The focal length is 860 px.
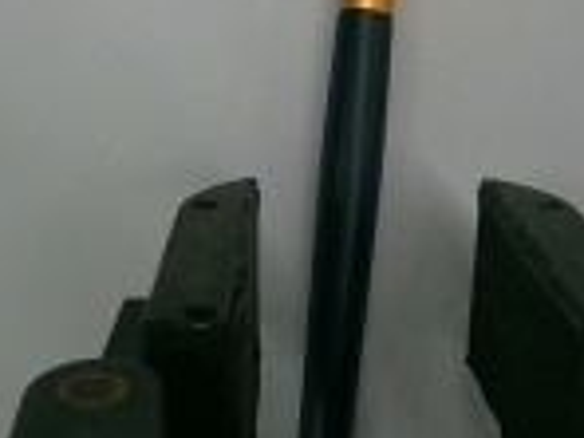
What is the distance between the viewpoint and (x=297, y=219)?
0.383ft

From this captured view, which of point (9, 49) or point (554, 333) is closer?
point (554, 333)

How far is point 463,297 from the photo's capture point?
0.384ft

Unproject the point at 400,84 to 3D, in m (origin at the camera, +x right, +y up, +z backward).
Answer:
(0.015, 0.018, -0.117)

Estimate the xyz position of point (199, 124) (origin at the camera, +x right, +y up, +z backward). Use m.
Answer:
(-0.013, 0.013, -0.117)

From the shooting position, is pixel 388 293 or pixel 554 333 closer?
pixel 554 333

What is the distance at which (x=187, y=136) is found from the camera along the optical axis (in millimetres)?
117

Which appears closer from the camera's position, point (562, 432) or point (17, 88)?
point (562, 432)

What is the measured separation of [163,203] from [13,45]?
0.097 ft

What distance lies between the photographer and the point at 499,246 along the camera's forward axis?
0.288 feet

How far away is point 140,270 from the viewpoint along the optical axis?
11.6cm

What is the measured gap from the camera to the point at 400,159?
117 millimetres

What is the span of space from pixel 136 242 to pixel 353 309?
0.100 feet

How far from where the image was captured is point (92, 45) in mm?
116

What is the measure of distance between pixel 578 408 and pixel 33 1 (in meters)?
0.087

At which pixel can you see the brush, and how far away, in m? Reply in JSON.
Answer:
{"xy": [341, 258], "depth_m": 0.114}

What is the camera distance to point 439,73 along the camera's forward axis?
0.384ft
